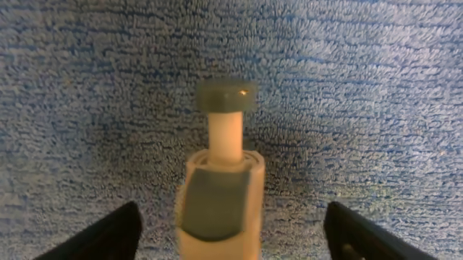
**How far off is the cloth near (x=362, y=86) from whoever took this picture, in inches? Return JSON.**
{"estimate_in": 3.7}

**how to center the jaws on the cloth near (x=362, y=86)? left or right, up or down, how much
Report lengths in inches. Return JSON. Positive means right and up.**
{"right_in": 2.1, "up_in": 1.9}

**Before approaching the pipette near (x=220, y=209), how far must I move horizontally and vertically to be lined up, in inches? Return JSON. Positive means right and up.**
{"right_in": -0.1, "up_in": 0.6}

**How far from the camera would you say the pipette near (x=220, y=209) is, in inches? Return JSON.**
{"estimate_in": 3.2}

